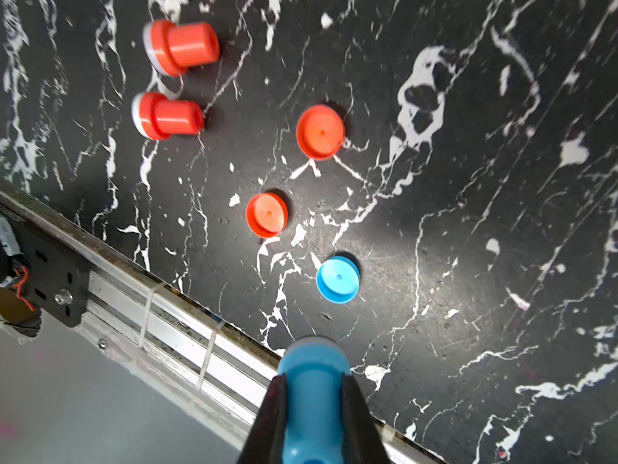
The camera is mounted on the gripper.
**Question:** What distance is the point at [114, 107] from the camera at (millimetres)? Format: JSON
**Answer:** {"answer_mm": 207}

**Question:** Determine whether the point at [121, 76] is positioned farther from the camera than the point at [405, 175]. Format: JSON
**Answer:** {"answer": true}

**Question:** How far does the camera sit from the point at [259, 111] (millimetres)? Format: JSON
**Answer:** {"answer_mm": 171}

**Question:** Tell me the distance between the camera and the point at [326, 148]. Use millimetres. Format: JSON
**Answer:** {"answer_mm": 161}

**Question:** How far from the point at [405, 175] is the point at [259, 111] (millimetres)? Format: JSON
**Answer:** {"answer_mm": 92}

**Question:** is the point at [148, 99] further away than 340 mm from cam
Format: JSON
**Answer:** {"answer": false}

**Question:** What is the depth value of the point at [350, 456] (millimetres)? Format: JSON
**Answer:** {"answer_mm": 69}

